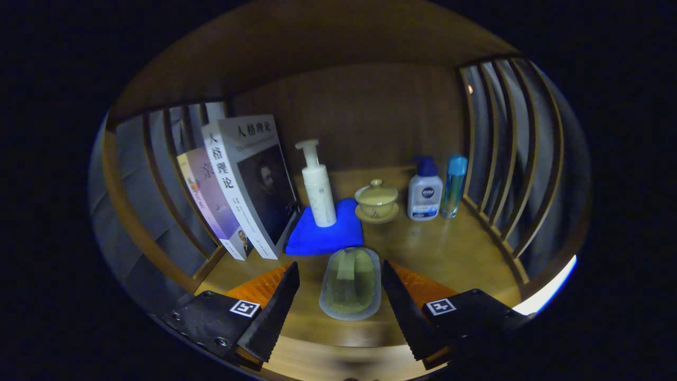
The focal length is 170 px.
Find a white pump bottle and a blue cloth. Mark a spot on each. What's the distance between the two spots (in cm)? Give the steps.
White pump bottle: at (316, 179), depth ≈ 27.3 cm
Blue cloth: at (313, 239), depth ≈ 27.3 cm
Offset in the image plane ≈ 11.3 cm
Depth offset = 27.3 - 27.3 = 0.0 cm
Distance = sqrt(offset in the image plane^2 + depth offset^2) = sqrt(11.3^2 + 0.0^2) = 11.3 cm
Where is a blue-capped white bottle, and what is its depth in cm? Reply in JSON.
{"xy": [426, 184], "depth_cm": 26.4}
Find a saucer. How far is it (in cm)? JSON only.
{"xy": [360, 215], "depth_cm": 32.7}
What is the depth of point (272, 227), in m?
0.265
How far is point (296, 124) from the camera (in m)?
0.320
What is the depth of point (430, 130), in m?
0.293
